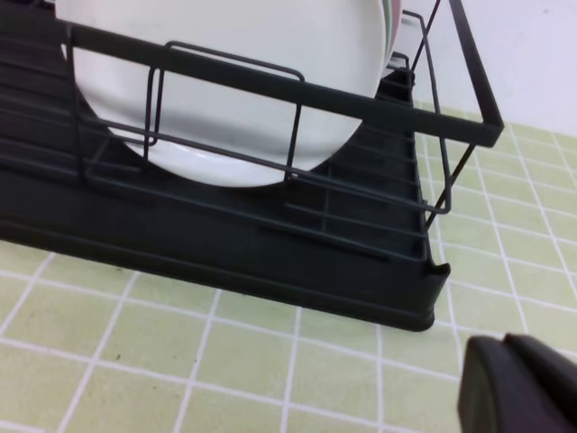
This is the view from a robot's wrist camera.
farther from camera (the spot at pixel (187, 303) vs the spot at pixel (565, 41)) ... spot at pixel (565, 41)
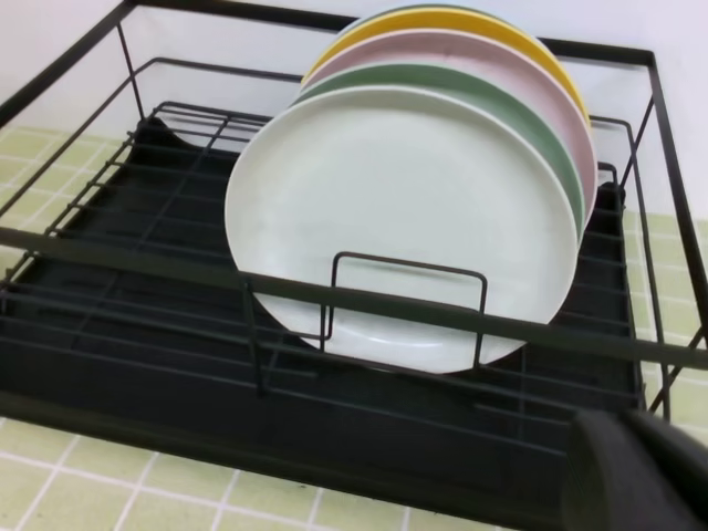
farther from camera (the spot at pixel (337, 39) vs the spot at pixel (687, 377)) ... spot at pixel (687, 377)
